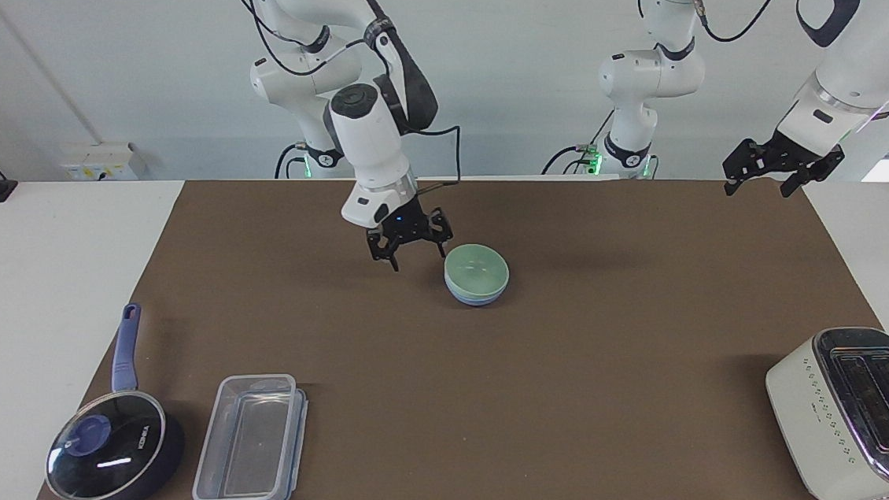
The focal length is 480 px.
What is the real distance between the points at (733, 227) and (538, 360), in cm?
61.2
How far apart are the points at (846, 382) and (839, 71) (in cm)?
47.8
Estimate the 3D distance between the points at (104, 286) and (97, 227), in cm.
18.4
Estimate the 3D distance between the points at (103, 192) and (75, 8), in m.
0.70
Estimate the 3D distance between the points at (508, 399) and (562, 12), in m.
1.25
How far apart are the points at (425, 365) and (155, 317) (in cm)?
56.5
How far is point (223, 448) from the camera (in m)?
0.84
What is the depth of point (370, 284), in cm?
105.4
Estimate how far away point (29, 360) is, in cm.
93.1
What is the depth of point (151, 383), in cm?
90.9
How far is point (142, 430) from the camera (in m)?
0.77
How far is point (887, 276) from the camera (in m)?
1.10
